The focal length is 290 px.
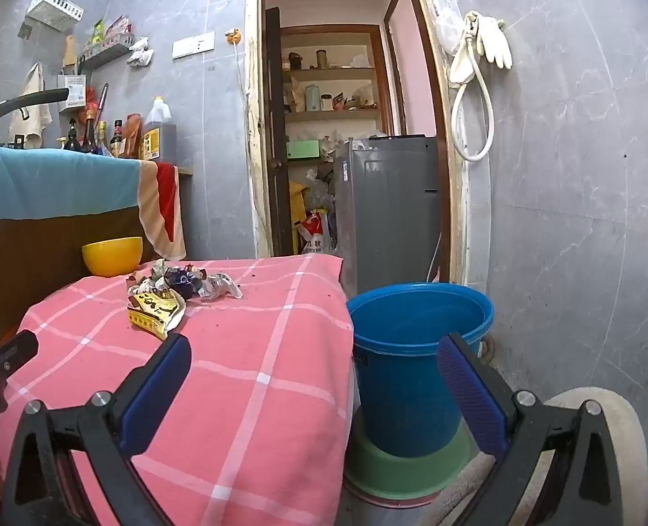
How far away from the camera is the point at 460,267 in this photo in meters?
0.998

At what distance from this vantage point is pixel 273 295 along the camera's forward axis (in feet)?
1.101

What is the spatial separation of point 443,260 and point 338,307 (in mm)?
899

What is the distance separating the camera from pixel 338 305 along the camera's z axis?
1.071 ft

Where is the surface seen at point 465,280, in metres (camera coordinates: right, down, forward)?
(0.543, 0.070, 0.998)

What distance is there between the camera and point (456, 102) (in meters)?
0.725

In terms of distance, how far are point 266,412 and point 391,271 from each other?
1264 mm

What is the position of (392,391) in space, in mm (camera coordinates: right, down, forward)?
(105, 196, 395)

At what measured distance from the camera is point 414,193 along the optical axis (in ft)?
4.275

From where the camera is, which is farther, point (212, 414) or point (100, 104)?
point (100, 104)

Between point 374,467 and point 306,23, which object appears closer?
point 374,467

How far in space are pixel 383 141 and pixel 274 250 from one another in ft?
2.391

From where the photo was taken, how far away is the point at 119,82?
2.507 feet

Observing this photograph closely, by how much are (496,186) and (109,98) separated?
1552 mm

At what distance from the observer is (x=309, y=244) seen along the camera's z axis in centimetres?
187.4

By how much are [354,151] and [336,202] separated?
1.614 ft

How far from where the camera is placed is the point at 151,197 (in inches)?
25.03

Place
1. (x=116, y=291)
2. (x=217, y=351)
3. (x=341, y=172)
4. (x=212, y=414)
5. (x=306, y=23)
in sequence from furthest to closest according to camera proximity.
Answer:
(x=306, y=23), (x=341, y=172), (x=116, y=291), (x=217, y=351), (x=212, y=414)

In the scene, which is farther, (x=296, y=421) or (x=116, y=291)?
(x=116, y=291)

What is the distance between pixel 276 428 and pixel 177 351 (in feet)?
0.346

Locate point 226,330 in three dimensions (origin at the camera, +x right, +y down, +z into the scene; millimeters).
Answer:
(-92, 65, 256)

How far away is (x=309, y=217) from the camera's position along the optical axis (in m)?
1.891

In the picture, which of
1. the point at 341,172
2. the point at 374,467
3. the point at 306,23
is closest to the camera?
the point at 374,467
